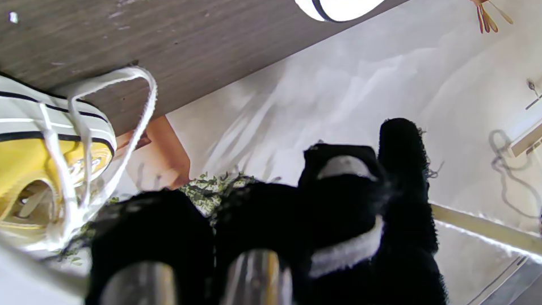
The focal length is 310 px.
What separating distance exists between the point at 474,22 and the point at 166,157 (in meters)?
0.609

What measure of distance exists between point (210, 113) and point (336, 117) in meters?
0.220

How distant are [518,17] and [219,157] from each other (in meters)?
0.628

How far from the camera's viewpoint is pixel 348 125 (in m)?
0.554

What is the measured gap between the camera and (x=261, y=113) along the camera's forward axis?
51.2 cm

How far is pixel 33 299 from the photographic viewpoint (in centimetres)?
44.0

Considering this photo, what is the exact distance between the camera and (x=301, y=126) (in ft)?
1.739

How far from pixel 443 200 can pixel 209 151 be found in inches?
18.19

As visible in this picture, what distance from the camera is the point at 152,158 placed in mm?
469

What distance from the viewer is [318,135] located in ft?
1.766

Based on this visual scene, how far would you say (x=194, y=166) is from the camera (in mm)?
486

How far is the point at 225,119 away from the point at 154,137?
10.7 centimetres

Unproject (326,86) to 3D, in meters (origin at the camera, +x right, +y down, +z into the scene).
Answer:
(0.100, -0.117, 0.541)

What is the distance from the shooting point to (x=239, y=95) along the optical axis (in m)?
0.496

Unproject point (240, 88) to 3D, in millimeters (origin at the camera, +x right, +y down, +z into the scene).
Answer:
(-47, -102, 494)

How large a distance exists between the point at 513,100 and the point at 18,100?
760mm

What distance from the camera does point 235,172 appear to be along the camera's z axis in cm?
50.0

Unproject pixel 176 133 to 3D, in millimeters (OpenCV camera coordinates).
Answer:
(-141, -29, 476)
